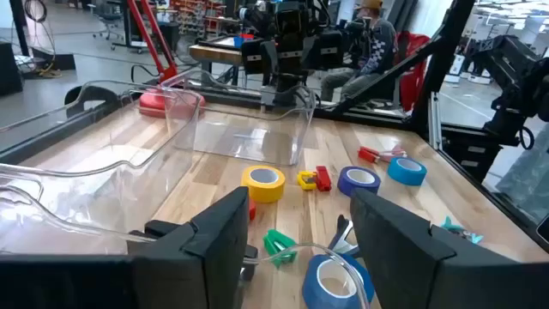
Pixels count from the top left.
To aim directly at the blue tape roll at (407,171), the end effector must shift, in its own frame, down.
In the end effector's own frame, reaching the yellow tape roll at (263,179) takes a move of 29 mm to the left, 105 mm down and 254 mm forward.
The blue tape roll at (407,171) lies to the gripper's right.
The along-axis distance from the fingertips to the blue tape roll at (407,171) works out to 319 mm.
